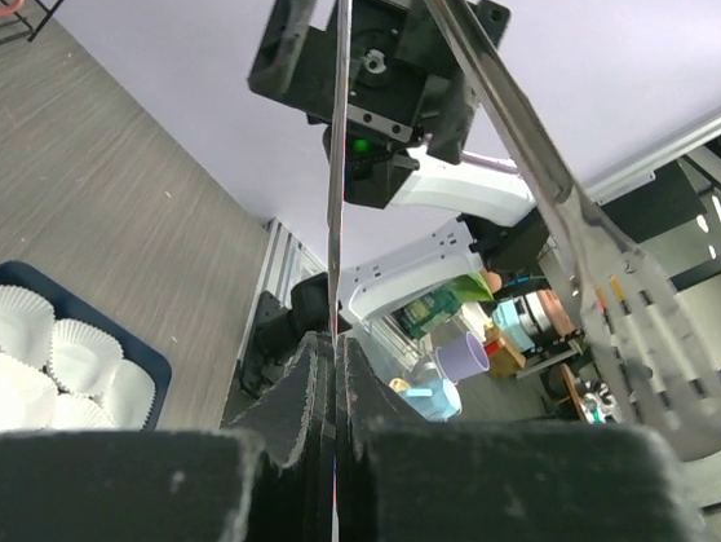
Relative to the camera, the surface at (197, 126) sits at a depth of 84.0cm.
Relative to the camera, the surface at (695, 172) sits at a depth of 479.3cm.
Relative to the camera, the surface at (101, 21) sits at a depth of 73.6cm.
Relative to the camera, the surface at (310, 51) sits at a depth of 31.0cm.
